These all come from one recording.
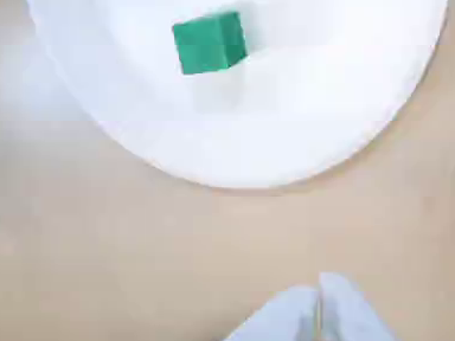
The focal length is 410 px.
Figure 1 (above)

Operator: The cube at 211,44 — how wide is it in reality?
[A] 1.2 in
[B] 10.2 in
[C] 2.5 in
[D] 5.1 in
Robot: A
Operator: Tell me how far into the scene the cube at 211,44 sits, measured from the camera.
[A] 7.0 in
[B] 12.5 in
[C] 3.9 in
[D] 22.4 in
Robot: A
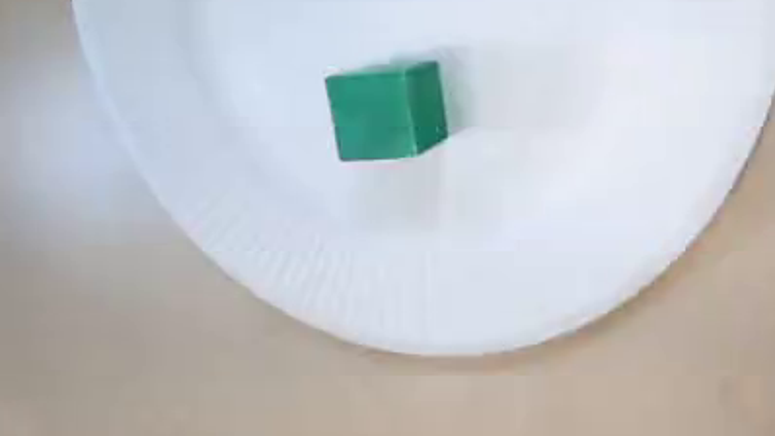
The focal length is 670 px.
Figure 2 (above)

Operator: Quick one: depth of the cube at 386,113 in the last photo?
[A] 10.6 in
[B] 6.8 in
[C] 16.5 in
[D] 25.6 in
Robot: B
